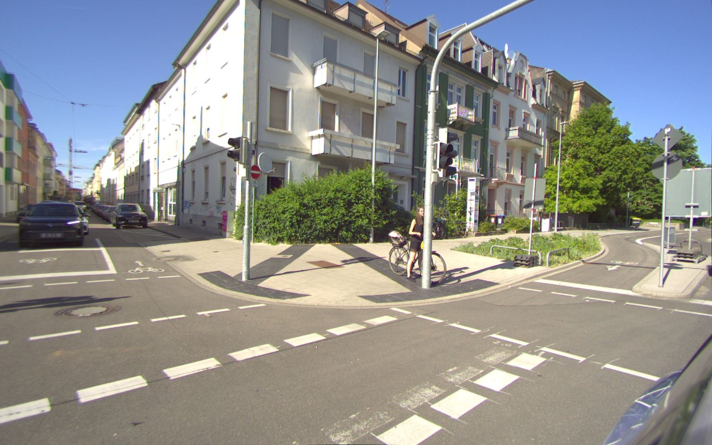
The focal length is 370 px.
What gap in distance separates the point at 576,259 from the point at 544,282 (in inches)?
186

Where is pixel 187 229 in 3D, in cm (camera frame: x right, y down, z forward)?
(-1032, 66, 2318)

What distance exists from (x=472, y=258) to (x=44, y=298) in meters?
10.7

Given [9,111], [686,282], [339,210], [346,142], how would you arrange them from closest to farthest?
1. [686,282]
2. [339,210]
3. [346,142]
4. [9,111]

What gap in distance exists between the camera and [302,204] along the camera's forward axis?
15.1 metres

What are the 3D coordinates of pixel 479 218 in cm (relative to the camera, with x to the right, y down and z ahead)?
(789, 4, 2266)

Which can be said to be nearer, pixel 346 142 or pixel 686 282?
pixel 686 282

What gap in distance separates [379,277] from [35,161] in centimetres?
7374

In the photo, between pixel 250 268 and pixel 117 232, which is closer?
pixel 250 268

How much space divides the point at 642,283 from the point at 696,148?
2407 inches

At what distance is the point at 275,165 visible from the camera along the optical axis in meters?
18.5

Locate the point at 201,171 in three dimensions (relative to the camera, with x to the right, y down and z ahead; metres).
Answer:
(-9.23, -2.78, 22.75)

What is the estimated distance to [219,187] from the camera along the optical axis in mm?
20140

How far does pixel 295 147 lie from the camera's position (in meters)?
19.0

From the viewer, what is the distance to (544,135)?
129 feet

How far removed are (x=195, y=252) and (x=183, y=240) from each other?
4081mm

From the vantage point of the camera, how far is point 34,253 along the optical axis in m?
11.6

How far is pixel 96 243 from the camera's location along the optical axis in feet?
49.2

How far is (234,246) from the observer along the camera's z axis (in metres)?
14.4

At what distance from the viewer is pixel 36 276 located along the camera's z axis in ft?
26.7

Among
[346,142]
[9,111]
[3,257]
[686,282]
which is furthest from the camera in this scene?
[9,111]

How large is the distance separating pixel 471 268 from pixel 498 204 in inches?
996
